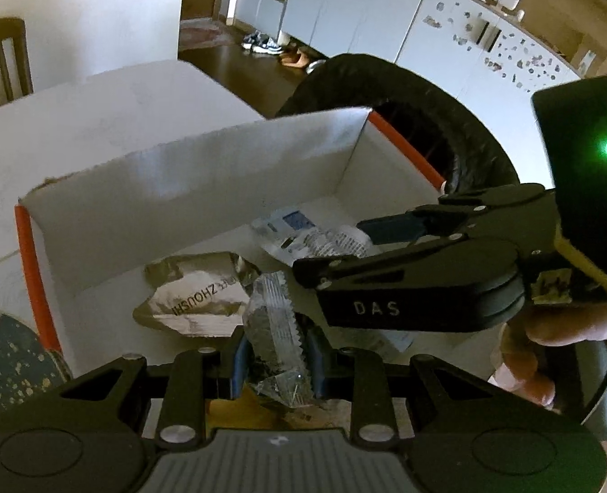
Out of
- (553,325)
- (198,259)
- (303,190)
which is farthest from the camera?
(303,190)

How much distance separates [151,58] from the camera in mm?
1020

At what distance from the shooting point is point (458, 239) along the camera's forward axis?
0.462ft

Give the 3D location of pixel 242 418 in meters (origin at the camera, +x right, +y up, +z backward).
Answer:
(-0.031, -0.093, -0.164)

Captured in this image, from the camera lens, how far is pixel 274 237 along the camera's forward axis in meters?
0.284

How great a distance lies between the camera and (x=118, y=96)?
37.7cm

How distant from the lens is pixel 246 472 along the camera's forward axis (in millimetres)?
48

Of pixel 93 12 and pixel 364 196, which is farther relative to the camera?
pixel 93 12

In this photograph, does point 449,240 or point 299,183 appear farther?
point 299,183

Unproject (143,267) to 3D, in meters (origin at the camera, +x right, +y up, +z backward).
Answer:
(-0.127, -0.017, -0.250)

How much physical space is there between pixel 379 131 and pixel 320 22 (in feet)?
7.020

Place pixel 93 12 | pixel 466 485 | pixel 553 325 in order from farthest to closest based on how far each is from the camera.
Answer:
1. pixel 93 12
2. pixel 553 325
3. pixel 466 485

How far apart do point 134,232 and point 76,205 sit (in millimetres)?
56

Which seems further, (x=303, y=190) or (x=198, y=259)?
(x=303, y=190)

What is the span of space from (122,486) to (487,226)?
16.3 centimetres

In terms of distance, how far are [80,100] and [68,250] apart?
0.987 ft

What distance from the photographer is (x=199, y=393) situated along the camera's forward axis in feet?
0.240

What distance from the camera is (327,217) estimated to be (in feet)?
1.098

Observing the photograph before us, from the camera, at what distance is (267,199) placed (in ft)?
0.964

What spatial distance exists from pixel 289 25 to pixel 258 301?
2560 mm

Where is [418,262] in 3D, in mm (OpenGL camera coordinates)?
(47, -6, -132)

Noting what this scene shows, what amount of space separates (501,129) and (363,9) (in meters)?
1.049

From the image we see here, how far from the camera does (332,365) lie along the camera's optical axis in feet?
0.329
